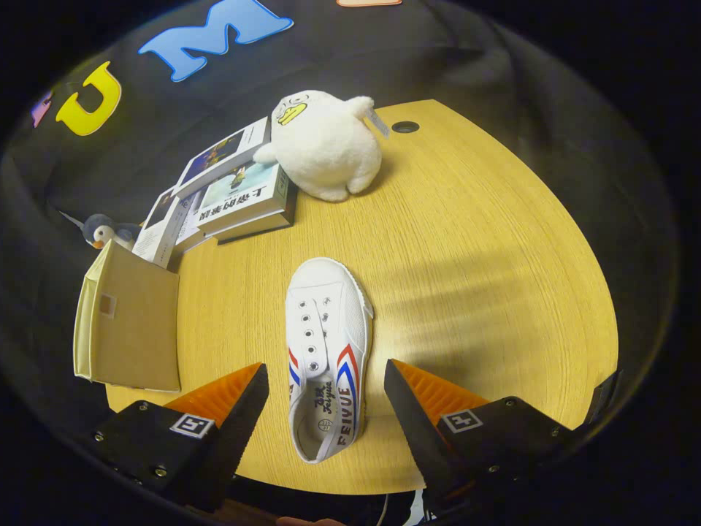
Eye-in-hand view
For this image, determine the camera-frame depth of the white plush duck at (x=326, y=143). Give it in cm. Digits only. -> 26.0
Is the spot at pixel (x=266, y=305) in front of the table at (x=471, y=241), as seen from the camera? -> No.
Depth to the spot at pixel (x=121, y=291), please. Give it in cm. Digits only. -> 24.6
